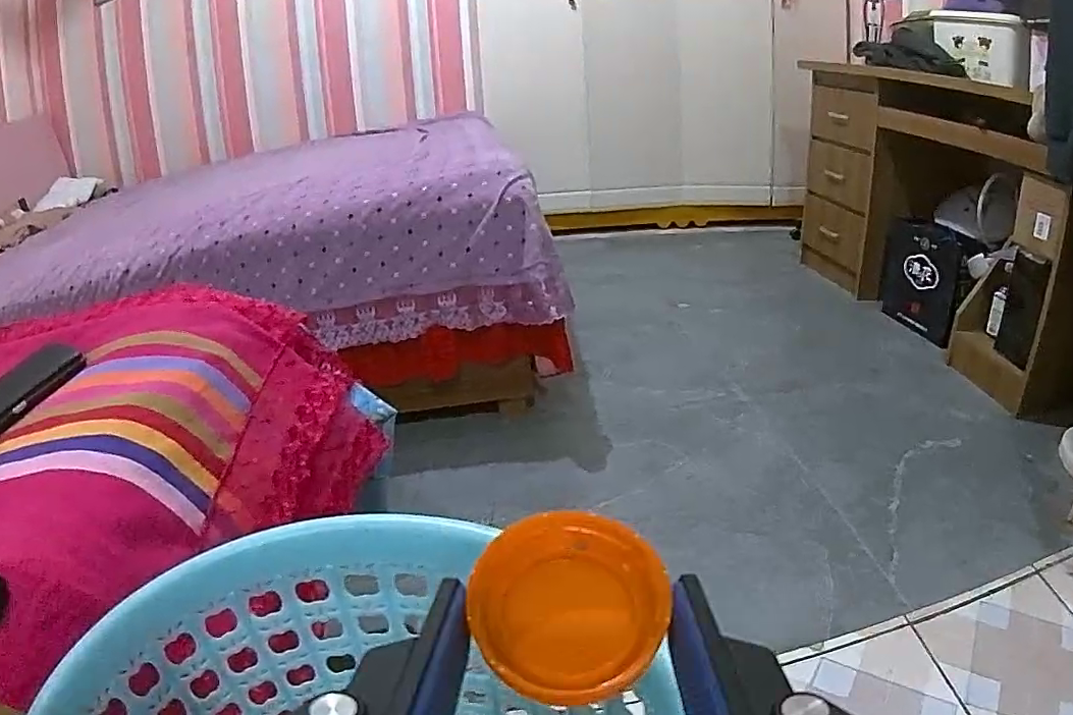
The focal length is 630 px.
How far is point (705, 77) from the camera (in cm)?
219.2
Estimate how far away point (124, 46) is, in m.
2.07
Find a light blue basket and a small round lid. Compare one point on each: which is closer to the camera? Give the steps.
Light blue basket: at (193, 653), depth ≈ 22.9 cm
Small round lid: at (566, 594), depth ≈ 12.7 cm
Depths: 12.7 < 22.9
Answer: small round lid
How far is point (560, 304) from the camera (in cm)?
108.0
